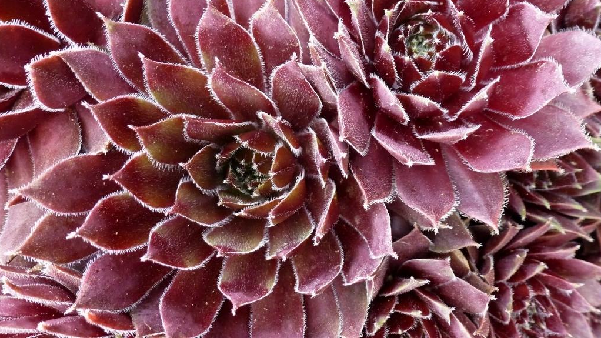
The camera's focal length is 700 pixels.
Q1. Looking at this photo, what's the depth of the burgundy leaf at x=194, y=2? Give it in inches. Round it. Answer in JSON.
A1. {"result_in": 6}

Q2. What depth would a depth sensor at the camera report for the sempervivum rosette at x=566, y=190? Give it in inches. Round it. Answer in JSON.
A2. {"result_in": 8}

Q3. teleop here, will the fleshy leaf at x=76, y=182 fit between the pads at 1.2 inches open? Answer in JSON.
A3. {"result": true}

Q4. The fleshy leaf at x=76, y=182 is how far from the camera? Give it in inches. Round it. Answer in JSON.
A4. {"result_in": 6}

